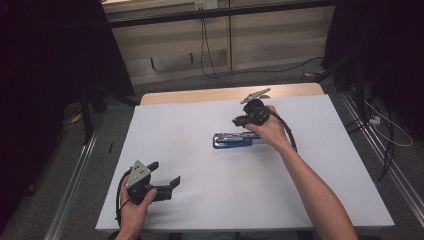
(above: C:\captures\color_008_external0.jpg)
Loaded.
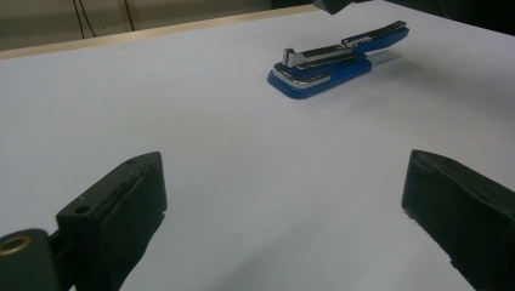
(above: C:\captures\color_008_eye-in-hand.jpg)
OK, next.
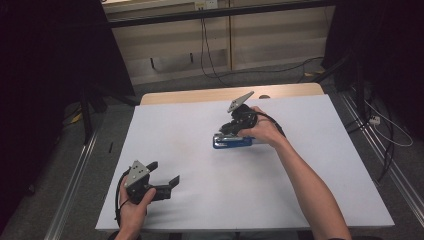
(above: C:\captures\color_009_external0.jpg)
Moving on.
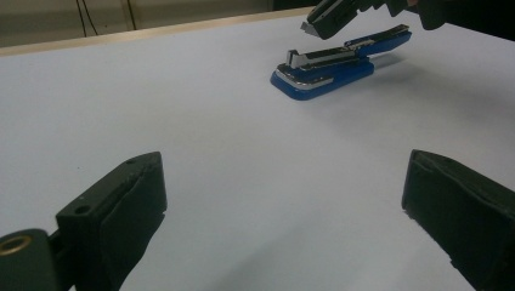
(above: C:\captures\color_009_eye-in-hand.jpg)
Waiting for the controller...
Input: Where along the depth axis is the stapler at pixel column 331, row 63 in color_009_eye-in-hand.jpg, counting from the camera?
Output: The stapler at pixel column 331, row 63 in color_009_eye-in-hand.jpg sits about 29.2 centimetres away.
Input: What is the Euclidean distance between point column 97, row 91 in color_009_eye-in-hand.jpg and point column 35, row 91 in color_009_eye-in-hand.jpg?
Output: Straight line: 5.7 centimetres.
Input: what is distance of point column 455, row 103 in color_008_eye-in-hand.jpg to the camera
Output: Roughly 28.6 centimetres from the viewpoint.
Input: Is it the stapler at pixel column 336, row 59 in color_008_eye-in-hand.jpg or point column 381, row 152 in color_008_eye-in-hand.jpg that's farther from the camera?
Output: That would be the stapler at pixel column 336, row 59 in color_008_eye-in-hand.jpg.
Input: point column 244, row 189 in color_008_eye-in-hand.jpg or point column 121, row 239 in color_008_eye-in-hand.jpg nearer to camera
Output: Point column 121, row 239 in color_008_eye-in-hand.jpg, it seems.
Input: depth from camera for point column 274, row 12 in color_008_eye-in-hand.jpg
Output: It's 56.1 centimetres away.
